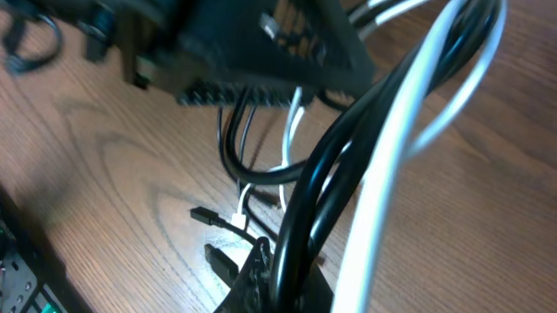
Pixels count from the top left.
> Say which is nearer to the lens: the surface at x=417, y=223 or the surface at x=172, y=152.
the surface at x=417, y=223
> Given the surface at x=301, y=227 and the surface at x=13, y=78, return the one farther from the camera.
the surface at x=13, y=78
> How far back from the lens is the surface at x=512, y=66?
0.260 m
